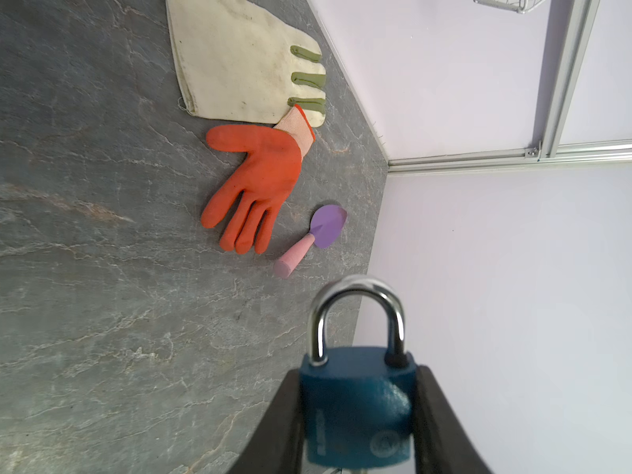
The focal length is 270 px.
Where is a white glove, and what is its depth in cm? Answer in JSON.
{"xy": [246, 71], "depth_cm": 32.9}
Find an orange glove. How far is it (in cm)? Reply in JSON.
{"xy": [264, 178], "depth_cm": 34.4}
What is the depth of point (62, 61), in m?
0.197
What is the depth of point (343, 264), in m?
0.576
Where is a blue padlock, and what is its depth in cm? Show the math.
Position in the image: (359, 386)
Endpoints: (300, 372), (415, 372)
Size in the image = 415 - 300 = 115 px
Real size ≈ 3.6 cm
Distance from the camera = focal length · real size / size in the image = 270 · 3.6 / 115 = 8.5 cm
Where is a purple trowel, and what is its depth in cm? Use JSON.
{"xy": [330, 216], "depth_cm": 49.9}
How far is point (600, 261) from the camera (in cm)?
54.0
